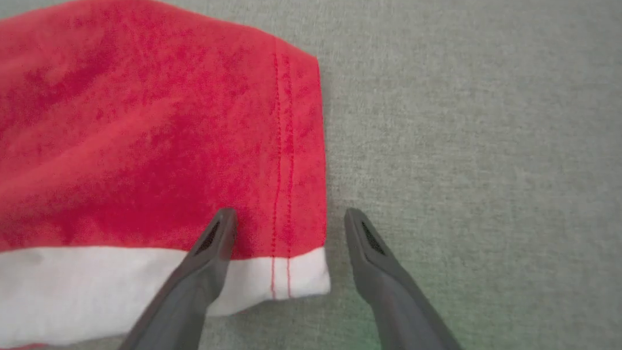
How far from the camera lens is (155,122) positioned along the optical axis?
11.2 centimetres

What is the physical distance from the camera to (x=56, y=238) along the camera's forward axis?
9.9 cm

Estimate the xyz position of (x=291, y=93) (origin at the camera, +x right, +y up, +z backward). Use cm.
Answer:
(-0.9, 3.5, -12.2)

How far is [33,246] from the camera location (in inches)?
3.83

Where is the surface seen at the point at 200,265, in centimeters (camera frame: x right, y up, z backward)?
(-3.0, -2.5, -7.5)

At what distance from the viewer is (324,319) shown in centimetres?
9.4

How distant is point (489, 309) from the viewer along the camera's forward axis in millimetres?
98

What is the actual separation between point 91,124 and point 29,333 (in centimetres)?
8.2

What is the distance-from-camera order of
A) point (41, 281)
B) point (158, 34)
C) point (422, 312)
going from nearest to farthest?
point (422, 312), point (41, 281), point (158, 34)

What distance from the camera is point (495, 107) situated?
13.2 cm

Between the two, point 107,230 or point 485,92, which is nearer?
point 107,230

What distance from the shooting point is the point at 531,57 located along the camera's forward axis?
14.9cm

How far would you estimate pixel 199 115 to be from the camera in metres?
0.117

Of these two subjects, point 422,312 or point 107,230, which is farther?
point 107,230

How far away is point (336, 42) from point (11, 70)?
0.501ft

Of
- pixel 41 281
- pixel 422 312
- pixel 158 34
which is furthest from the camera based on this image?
pixel 158 34

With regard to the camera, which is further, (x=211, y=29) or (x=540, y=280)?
(x=211, y=29)

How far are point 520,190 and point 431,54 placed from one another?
2.98 inches

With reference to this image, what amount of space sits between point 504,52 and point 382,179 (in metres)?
0.101

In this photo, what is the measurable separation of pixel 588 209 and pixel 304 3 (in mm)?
165

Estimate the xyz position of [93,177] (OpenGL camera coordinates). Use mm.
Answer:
(-83, -1, -101)

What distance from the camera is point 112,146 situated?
4.20 inches

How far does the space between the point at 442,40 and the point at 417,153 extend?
0.072 meters
